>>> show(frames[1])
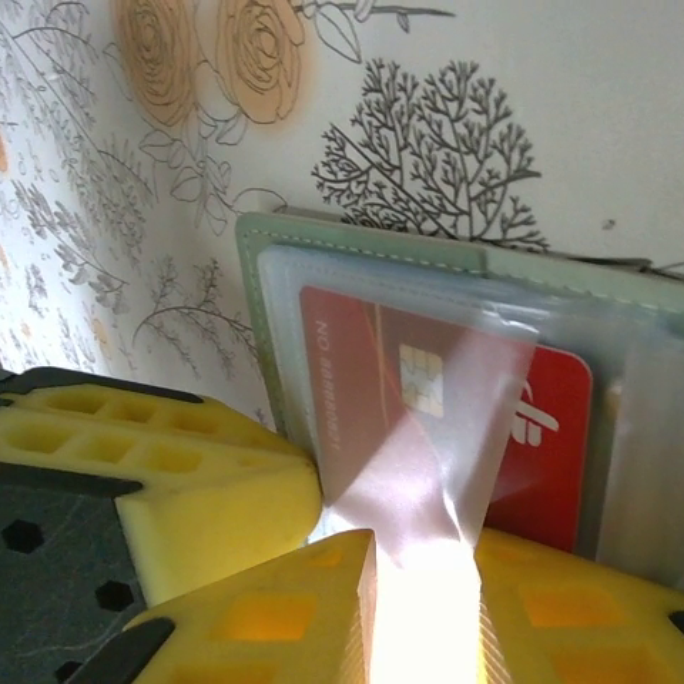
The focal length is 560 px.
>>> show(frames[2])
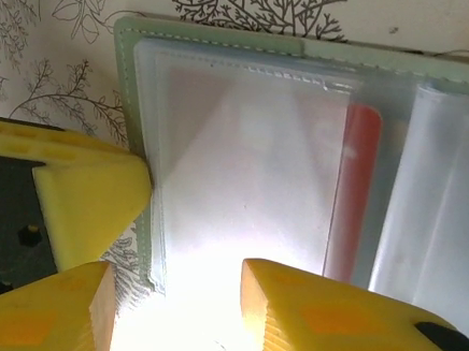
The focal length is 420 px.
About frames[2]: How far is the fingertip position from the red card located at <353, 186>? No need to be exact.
approx 43 mm
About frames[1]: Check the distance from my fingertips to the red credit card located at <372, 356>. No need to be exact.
Looks like 34 mm.
